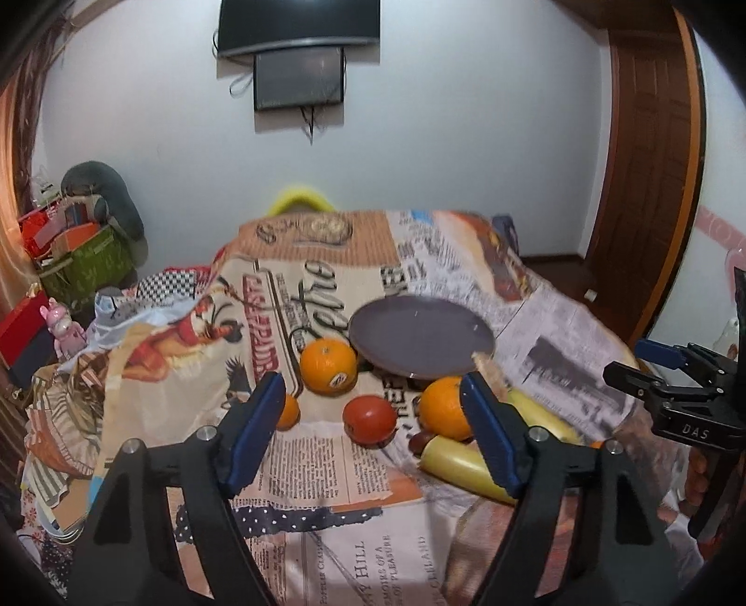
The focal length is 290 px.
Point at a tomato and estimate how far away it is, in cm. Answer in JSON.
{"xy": [369, 417], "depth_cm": 24.0}
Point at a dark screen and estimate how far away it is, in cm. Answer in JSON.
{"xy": [299, 79], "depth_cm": 92.7}
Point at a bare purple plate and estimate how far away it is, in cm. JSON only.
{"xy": [422, 343], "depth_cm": 37.8}
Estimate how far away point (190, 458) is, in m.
0.06
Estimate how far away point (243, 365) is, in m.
0.31
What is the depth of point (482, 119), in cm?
124.2
